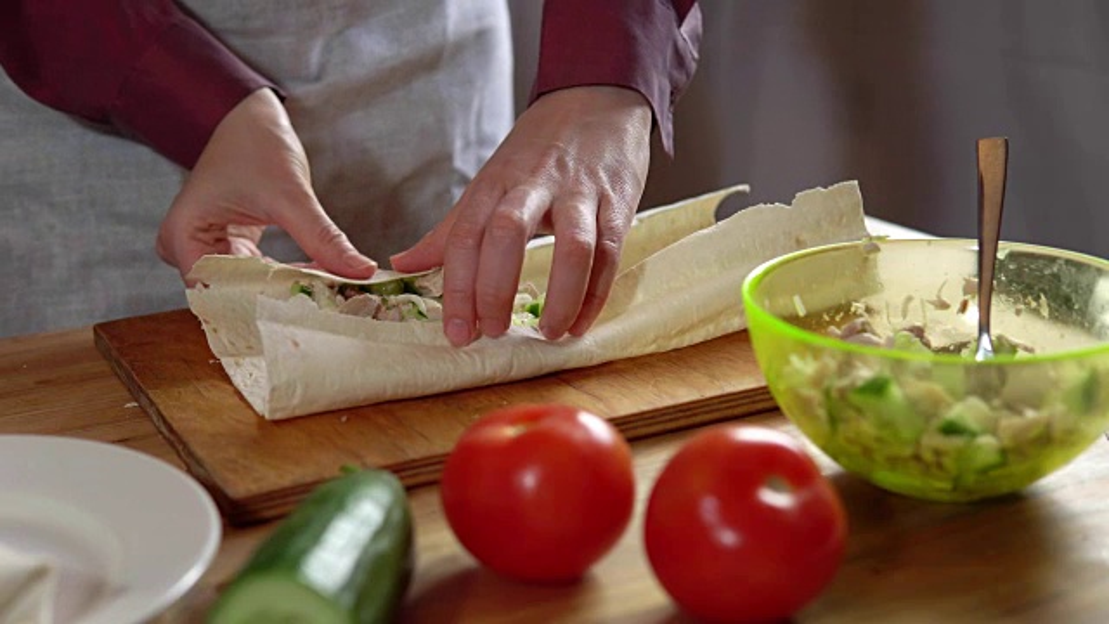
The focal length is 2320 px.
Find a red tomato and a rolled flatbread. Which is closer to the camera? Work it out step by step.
Red tomato: pixel (539, 491), depth ≈ 92.6 cm
Rolled flatbread: pixel (421, 359), depth ≈ 116.5 cm
Comparison: 92.6 < 116.5
Closer to the camera: red tomato
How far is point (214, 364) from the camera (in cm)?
123.0
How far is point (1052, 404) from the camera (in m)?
0.968
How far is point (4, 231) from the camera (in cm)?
152.4
